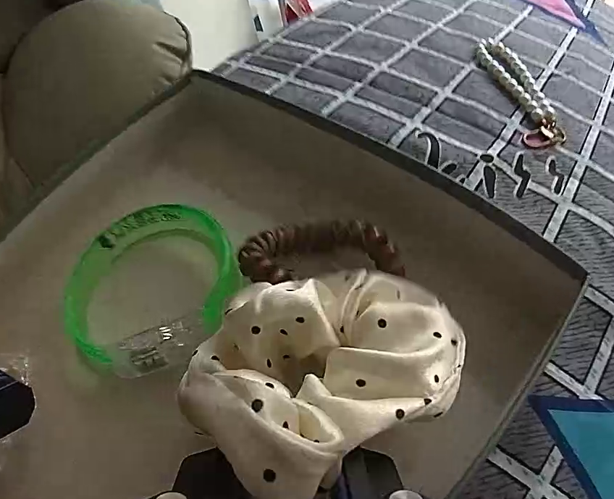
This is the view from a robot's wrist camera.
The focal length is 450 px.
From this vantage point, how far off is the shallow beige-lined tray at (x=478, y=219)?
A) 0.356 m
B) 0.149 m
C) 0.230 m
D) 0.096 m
B

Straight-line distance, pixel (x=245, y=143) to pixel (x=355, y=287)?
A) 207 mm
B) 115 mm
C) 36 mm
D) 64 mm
B

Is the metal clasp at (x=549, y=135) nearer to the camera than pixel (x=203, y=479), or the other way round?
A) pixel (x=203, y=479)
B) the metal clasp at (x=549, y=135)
A

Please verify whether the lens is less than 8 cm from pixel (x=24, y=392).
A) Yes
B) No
B

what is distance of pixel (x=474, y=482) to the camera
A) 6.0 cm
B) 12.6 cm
B

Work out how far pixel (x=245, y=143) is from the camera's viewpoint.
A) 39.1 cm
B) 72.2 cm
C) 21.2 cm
C

